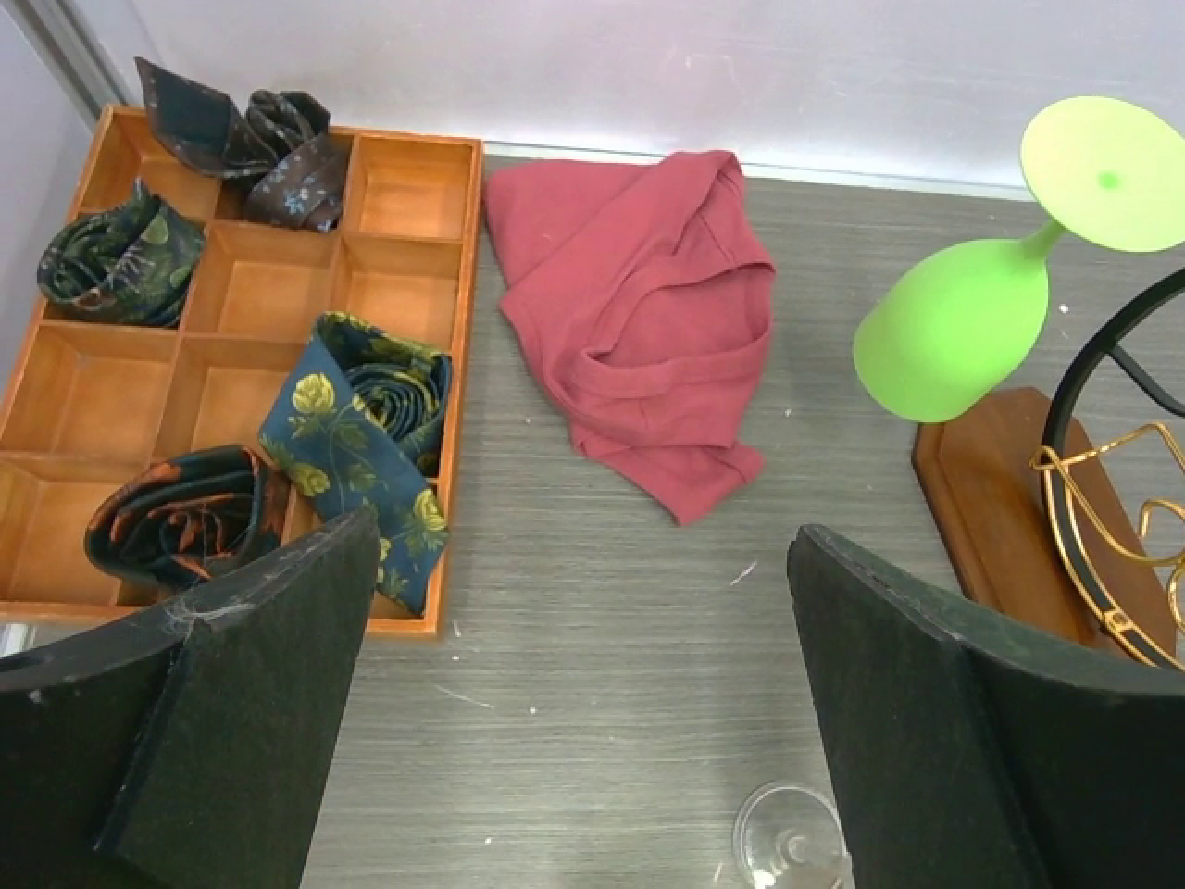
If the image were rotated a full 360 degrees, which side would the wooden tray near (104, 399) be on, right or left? left
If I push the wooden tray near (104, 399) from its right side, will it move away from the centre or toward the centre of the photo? away from the centre
